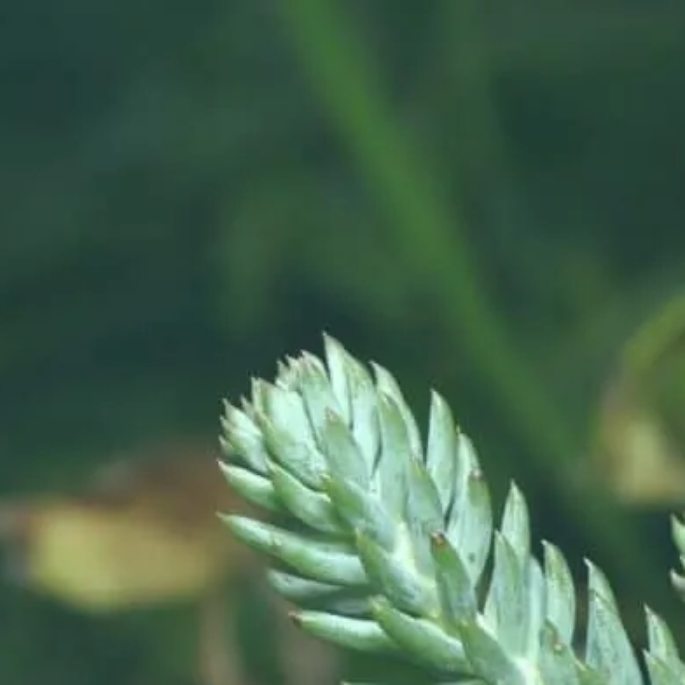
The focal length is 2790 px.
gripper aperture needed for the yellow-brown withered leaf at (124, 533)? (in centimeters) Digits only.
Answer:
1.2
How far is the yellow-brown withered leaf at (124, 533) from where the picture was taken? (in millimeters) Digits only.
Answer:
237
